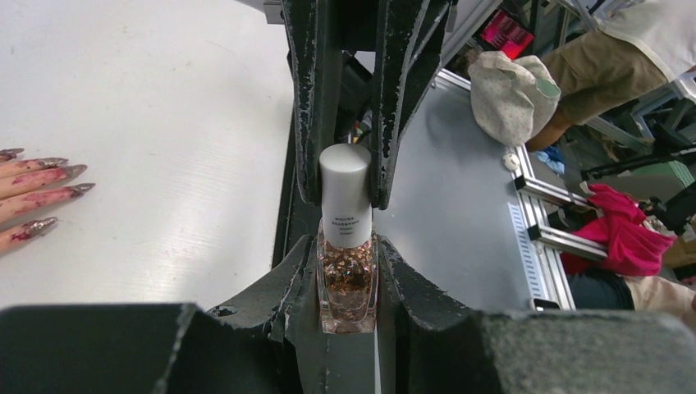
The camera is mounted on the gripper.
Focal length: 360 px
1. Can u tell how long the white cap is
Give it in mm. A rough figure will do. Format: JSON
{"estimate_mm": 33}
